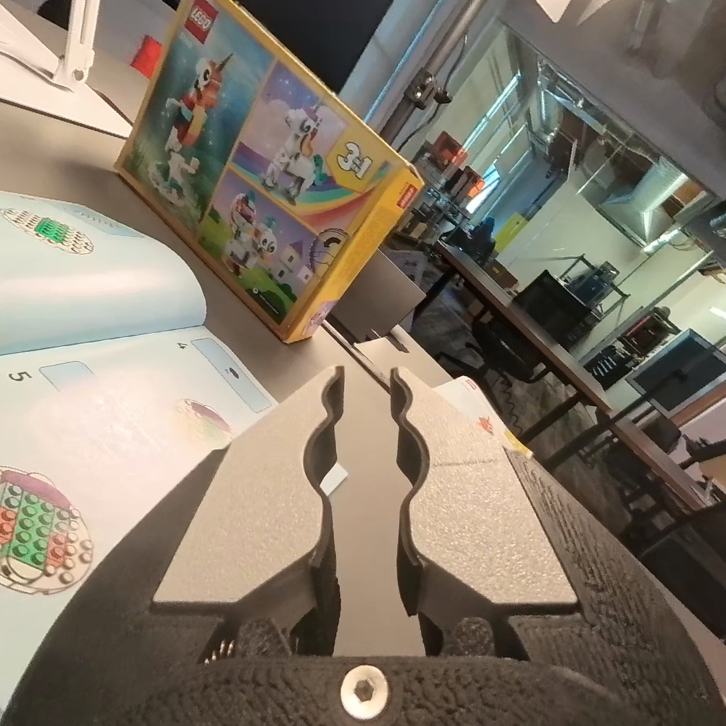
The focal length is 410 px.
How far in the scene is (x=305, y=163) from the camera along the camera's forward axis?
27.6 cm

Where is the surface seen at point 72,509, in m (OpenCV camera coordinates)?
(-0.095, 0.049, 0.131)

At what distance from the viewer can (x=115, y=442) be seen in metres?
0.159

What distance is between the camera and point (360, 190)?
0.867 ft

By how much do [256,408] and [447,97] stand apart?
1.796 ft

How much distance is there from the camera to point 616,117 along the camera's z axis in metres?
4.217

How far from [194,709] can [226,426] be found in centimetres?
16.6

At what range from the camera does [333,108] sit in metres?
0.264

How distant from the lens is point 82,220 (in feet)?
0.760

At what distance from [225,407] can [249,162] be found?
173mm

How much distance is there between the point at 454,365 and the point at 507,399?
0.673 metres

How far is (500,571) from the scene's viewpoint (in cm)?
6.5

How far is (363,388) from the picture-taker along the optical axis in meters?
0.332

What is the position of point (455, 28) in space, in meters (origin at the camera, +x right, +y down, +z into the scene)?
(0.115, -0.408, 0.559)

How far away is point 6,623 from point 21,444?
0.190ft

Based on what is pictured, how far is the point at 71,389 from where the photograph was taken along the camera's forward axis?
165mm

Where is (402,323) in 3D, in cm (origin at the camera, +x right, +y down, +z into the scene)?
(21.3, -19.3, 228.4)
